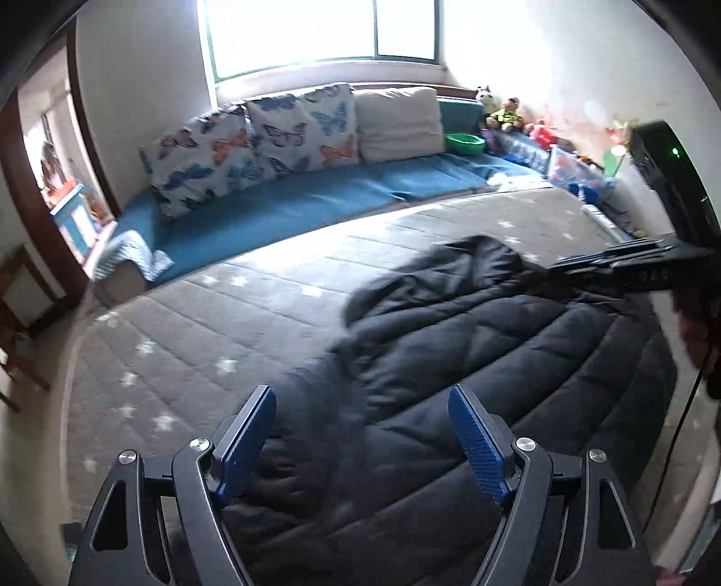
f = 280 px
From the point at (280, 87), how far is the point at (281, 172), in feet? Number only.
3.3

Work out how far the point at (469, 149) is from the camera's viewpoint. Report lengths in feet. Number only.
4.9

If I drew a straight line from the point at (577, 175) to the point at (469, 149), how long would it be, in feet? Number only.
2.4

Looking at this photo, what's the depth of the point at (577, 175), in feet? Number only.
3.7

Camera-to-point at (275, 160) range, in feet? Number only.
4.2

What's the camera's distance to the point at (424, 350), in feet? Number only.
0.6

